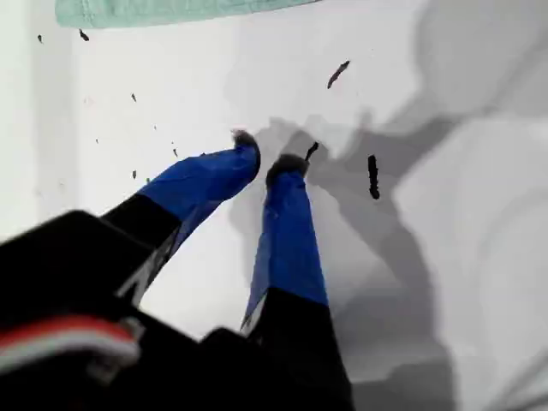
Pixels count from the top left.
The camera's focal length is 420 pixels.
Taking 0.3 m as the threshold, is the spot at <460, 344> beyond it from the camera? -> no
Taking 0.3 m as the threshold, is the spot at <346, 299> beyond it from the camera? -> no
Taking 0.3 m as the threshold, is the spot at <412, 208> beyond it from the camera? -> no
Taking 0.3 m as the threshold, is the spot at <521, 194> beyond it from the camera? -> no
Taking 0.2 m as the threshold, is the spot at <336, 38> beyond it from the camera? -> no
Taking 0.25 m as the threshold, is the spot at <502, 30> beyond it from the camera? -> no
